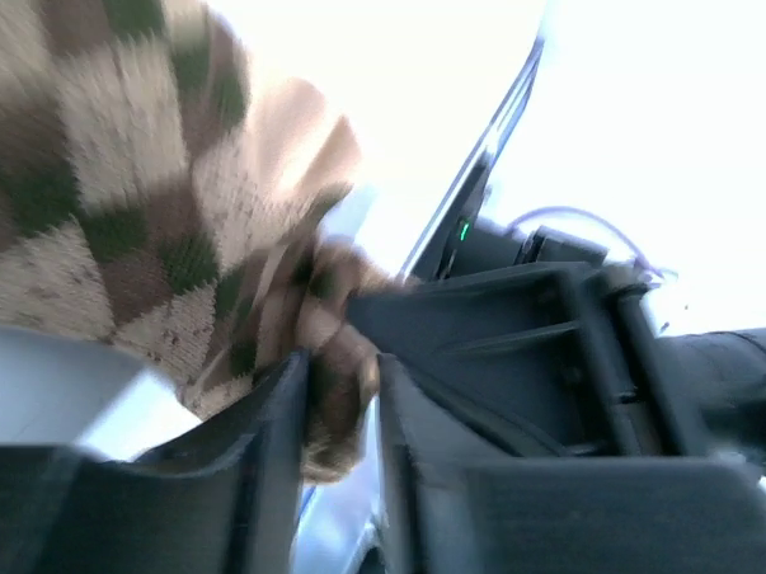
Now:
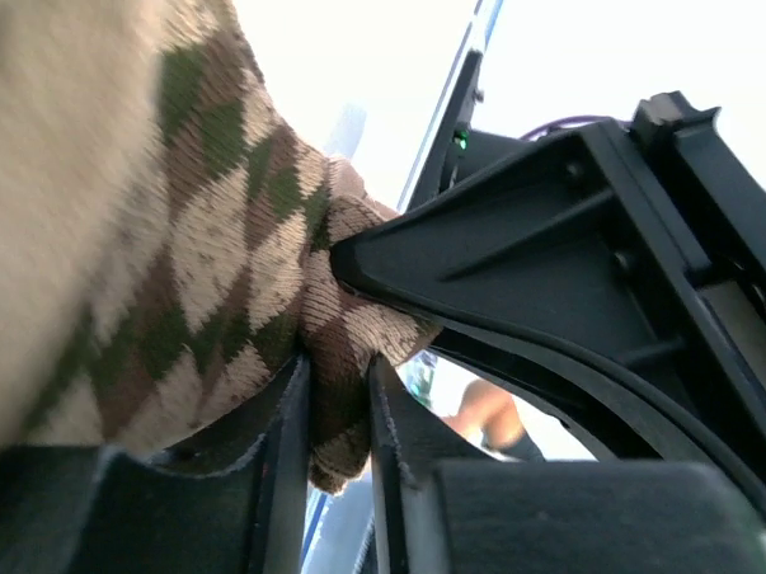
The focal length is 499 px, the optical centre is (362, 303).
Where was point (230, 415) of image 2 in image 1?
on the gripper
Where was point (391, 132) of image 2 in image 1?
[399, 210]
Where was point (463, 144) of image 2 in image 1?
[462, 236]
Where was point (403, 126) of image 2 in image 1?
[411, 207]
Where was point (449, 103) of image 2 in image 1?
[455, 198]
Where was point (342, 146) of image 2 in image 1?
[356, 210]
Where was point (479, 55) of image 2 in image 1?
[486, 167]
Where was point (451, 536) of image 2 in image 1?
on the gripper
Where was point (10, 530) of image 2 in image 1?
on the gripper
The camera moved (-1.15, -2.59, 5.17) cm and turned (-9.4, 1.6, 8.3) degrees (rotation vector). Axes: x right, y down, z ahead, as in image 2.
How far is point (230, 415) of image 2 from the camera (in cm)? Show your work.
In image 1: it moves with the camera, so can't triangulate
Estimated depth: about 9.4 cm
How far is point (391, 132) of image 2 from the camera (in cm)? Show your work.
In image 1: (399, 210)
Lens distortion: small
Without the rotation = (399, 210) rotated by (9.4, -1.6, -8.3) degrees = (366, 119)
Shift in x = 366 - 391 = -25 px
Pixels from centre = 366 - 362 = 4 px
Depth = (focal length * move right - pixels from centre * move ahead) / shift = (499 * (-1.15) - 4 * 5.17) / (-25) = (-573.85 - 20.68) / (-25) = -594.53 / (-25) = 23.8 cm
